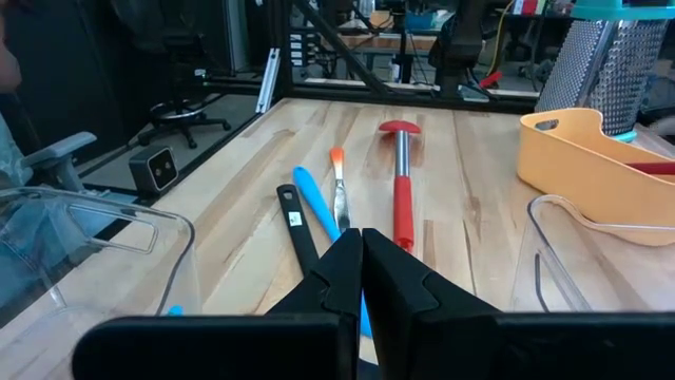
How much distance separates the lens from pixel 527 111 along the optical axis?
27.08 inches

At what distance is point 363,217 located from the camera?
1.284ft

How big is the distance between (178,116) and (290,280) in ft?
8.778

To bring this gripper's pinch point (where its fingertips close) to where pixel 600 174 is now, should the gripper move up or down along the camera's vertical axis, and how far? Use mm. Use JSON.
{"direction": "up", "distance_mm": 31}

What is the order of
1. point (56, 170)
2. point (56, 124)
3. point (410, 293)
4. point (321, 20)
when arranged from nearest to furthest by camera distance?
point (410, 293) < point (321, 20) < point (56, 170) < point (56, 124)

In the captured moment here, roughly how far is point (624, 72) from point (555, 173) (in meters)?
0.235

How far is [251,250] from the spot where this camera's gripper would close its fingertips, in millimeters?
255

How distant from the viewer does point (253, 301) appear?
0.948 ft

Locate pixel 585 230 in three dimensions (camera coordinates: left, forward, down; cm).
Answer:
(-26.8, 36.6, 4.6)

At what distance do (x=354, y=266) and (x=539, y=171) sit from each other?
1.409 feet

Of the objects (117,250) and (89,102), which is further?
(89,102)

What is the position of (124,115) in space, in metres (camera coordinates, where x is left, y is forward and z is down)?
(1.512, 2.456, -0.515)

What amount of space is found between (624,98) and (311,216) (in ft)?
1.654

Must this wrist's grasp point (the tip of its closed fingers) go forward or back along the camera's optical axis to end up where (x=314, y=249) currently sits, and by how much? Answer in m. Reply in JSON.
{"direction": "forward", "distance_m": 0.225}

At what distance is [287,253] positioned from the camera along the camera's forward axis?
34.0cm

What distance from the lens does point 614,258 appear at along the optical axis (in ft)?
1.091

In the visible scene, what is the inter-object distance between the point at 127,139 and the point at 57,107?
0.546 meters

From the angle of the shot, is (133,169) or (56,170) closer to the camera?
(133,169)

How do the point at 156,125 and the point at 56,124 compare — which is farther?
the point at 156,125

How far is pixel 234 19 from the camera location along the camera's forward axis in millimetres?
3421

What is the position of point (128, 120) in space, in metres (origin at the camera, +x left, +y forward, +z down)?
(1.505, 2.484, -0.483)

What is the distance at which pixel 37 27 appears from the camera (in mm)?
1814

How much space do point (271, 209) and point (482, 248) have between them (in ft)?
0.766

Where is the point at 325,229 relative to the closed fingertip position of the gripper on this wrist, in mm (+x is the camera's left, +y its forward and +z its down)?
(22, 263, 27)

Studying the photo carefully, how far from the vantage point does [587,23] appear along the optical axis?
18.83 inches

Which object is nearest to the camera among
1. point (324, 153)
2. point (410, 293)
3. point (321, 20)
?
point (410, 293)

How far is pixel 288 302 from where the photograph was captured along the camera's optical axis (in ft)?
0.209
